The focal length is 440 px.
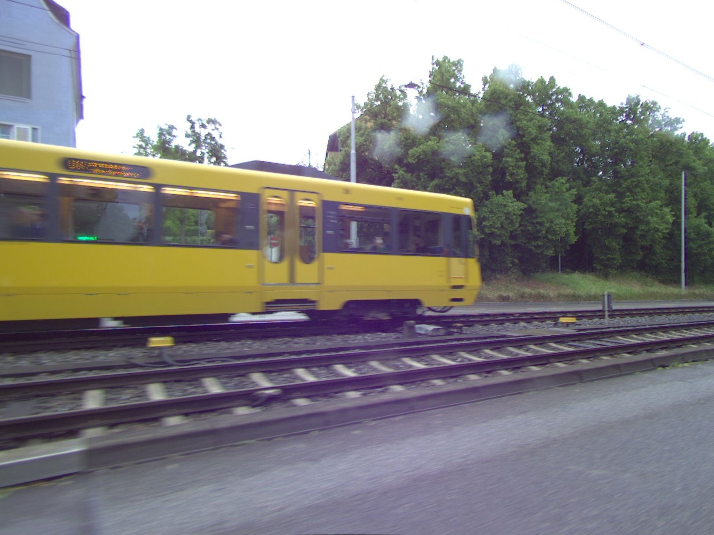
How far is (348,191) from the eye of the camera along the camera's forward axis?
10.6m

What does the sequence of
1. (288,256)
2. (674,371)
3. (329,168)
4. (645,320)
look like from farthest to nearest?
(645,320) > (329,168) > (288,256) > (674,371)

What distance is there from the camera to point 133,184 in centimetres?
1009

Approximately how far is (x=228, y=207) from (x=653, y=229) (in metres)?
36.5

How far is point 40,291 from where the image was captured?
7.52 m

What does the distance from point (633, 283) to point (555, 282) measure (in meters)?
10.6

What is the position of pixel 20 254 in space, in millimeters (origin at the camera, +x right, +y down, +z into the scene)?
(-5701, -214, 7373)

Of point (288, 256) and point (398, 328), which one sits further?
point (398, 328)

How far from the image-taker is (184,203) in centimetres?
1104

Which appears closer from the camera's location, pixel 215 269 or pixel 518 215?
pixel 215 269

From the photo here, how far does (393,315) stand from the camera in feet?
38.6

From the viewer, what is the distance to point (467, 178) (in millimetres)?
28365

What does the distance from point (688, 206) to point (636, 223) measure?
28.5 ft

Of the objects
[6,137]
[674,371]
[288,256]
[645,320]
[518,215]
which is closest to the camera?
[674,371]

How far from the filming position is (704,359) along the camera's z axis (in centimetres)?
795

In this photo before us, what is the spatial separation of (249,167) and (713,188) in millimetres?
53686

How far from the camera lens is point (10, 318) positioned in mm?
7427

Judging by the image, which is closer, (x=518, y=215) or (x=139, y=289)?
(x=139, y=289)

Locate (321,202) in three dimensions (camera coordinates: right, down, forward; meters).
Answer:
(-0.81, -1.46, 10.20)

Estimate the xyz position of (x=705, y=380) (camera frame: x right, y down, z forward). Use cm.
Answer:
(501, 156, 636)

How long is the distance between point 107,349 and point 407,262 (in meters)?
6.97

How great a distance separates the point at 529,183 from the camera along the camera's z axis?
103 feet

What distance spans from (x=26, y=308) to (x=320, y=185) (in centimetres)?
606
